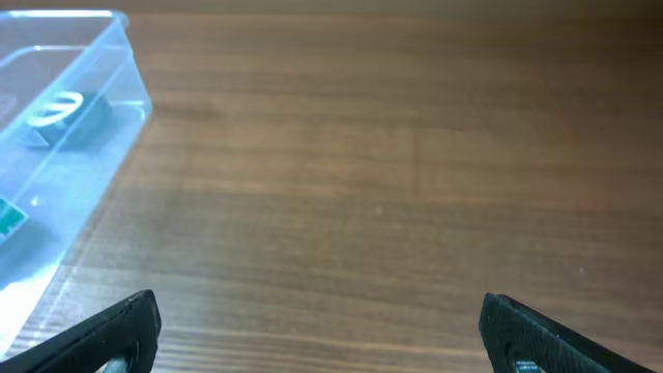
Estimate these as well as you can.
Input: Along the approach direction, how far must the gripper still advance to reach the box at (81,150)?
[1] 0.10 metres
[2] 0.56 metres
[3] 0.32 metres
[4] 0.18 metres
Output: 4
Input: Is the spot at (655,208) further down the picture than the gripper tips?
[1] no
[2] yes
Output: 1
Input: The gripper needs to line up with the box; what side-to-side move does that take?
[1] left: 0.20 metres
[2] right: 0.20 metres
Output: 1
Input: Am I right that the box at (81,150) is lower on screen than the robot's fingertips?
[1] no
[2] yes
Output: 1
